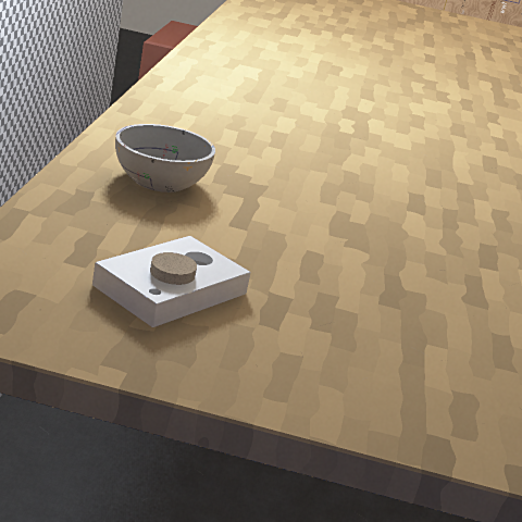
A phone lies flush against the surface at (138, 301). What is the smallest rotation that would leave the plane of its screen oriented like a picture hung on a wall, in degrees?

0°

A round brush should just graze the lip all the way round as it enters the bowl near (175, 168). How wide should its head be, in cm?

9.7 centimetres

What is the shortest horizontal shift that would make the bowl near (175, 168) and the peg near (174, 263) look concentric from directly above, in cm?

24.4 centimetres

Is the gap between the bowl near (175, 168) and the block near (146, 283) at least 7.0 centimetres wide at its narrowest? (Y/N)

Y

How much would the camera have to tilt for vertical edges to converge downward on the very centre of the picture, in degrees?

64°

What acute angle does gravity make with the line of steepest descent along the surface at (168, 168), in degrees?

6°

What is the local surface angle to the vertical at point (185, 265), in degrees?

90°

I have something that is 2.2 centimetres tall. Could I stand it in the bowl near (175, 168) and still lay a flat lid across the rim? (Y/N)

Y

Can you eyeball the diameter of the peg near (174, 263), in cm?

3.8 centimetres

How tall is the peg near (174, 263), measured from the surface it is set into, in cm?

1.0 centimetres

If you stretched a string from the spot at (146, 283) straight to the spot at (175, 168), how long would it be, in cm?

21.8 centimetres

